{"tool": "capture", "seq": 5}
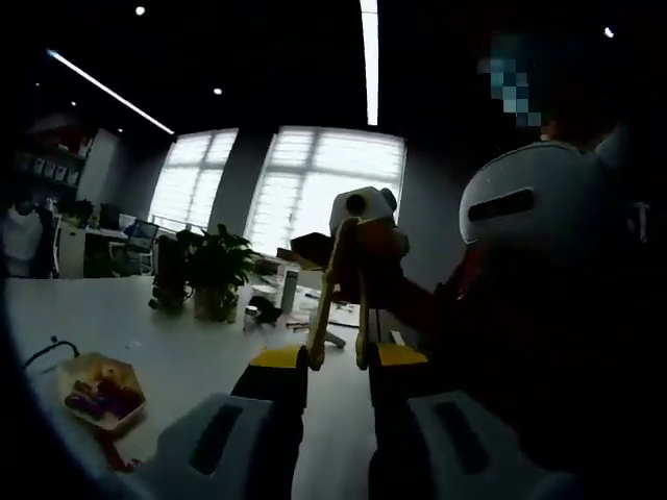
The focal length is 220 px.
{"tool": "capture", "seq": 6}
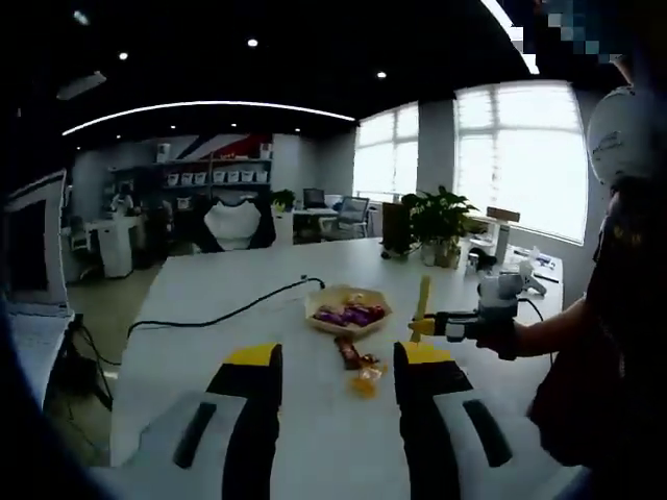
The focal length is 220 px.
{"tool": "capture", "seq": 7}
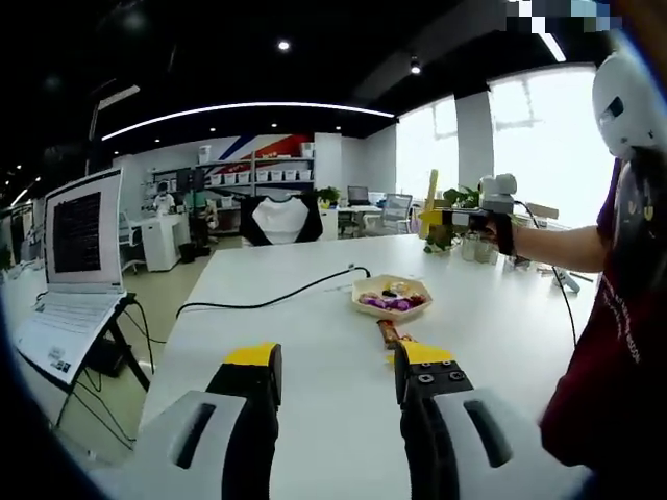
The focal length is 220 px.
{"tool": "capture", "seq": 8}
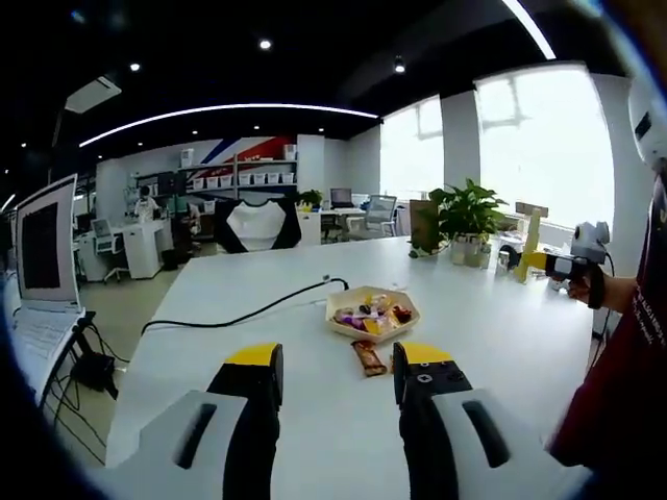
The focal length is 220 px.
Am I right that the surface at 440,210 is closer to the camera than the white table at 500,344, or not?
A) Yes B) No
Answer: B)
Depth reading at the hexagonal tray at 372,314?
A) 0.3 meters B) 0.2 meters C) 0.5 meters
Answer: C)
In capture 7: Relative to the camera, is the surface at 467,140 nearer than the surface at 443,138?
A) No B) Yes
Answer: B)
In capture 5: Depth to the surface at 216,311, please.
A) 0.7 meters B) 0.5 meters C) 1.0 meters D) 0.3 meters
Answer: A)
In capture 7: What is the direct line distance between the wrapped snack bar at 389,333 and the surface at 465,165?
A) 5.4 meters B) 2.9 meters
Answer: B)
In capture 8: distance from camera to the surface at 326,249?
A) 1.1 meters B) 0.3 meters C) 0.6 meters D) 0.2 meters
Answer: A)
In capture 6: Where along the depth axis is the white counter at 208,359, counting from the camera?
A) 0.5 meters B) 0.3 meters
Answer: B)
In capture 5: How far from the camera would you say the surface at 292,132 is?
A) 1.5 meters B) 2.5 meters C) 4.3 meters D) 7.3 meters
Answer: B)
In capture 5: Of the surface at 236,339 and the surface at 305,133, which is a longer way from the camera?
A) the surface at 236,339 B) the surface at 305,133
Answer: B)
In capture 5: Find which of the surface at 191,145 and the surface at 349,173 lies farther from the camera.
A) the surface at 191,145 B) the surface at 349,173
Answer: A)
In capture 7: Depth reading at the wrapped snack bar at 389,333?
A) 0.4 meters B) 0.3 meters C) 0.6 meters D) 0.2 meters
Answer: A)
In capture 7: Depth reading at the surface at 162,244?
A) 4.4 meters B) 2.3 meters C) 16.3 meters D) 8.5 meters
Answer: B)
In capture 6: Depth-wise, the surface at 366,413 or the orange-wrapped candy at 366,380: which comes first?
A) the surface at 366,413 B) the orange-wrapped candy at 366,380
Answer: A)
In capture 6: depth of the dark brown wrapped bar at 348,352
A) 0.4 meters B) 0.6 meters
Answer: A)
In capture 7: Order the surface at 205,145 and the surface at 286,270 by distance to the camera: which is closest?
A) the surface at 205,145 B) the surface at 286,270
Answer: B)
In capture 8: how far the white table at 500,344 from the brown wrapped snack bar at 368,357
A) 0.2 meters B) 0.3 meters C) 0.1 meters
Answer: B)
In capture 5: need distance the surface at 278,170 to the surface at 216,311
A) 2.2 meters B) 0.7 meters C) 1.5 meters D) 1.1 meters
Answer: A)
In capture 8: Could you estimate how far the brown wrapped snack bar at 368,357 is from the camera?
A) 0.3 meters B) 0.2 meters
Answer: A)
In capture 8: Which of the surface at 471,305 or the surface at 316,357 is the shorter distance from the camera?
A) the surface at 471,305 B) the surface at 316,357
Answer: B)
